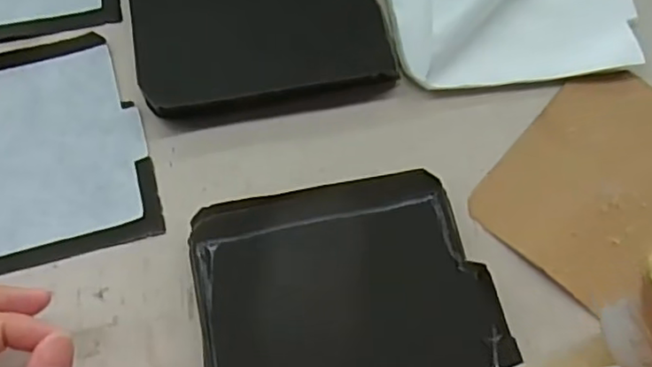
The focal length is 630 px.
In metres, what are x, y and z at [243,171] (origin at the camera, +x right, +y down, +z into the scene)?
(-0.044, -0.007, 0.331)

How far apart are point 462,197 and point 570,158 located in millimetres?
61

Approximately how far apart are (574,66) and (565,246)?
0.326 ft

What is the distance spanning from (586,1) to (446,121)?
0.360 feet

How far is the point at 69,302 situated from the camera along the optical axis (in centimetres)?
29.9

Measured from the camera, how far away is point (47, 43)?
0.342 m

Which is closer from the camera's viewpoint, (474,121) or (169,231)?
(169,231)

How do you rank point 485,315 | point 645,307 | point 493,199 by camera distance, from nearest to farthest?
1. point 645,307
2. point 485,315
3. point 493,199

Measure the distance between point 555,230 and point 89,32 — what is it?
274 mm

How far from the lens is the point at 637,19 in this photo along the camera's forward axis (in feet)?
1.202

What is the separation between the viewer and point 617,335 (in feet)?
0.795

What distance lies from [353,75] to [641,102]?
15.6 centimetres

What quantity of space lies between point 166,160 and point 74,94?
66 mm

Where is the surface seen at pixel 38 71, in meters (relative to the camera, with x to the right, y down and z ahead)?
(-0.163, -0.064, 0.339)

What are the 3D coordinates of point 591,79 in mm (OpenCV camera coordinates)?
(144, -58, 358)

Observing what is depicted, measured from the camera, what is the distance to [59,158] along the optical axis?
0.323 metres

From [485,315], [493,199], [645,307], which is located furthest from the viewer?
[493,199]

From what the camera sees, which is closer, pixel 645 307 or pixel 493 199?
pixel 645 307

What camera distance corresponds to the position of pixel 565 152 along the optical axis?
13.47 inches

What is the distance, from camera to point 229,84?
327mm

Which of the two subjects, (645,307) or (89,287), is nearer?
(645,307)

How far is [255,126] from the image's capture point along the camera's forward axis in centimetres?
34.1

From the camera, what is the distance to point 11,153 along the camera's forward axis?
322 millimetres
